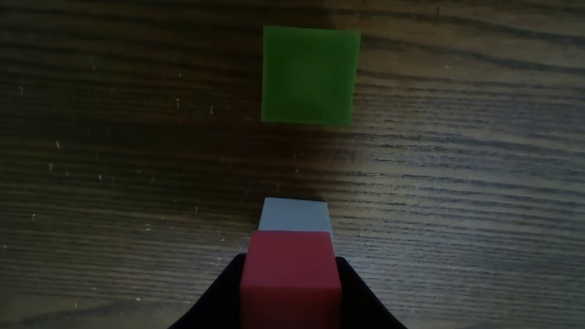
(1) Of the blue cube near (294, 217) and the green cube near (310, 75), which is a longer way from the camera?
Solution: the blue cube
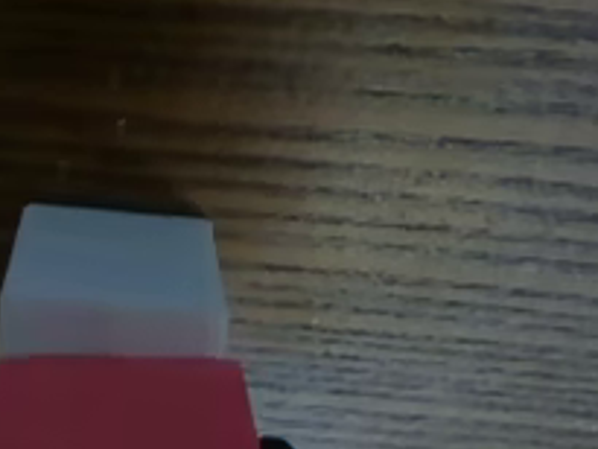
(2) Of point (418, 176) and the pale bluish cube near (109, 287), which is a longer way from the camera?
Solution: point (418, 176)
